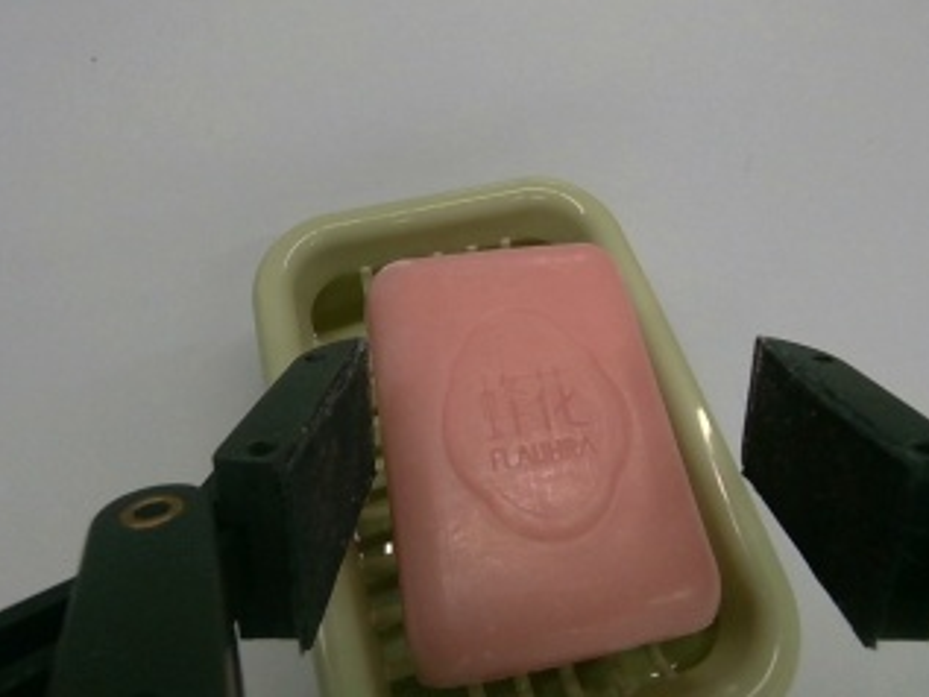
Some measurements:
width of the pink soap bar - 5 centimeters.
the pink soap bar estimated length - 7 centimeters.
